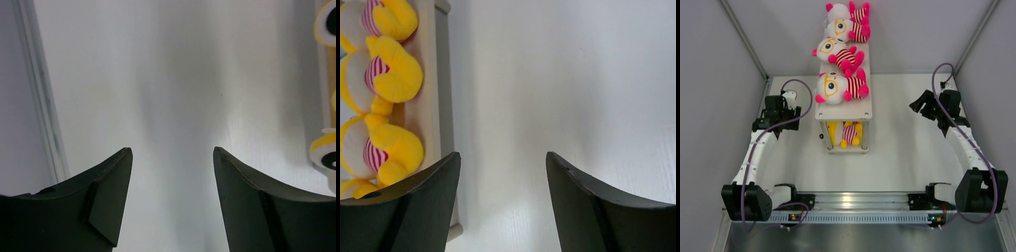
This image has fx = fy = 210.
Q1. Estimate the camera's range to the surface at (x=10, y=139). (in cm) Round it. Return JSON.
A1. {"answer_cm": 34}

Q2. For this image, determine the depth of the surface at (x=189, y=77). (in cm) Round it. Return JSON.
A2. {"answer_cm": 29}

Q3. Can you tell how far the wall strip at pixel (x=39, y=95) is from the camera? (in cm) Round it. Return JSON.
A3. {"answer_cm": 35}

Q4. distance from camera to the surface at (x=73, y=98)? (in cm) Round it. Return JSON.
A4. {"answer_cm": 33}

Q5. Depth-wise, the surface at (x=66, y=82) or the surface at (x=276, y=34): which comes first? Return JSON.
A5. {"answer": "surface at (x=276, y=34)"}

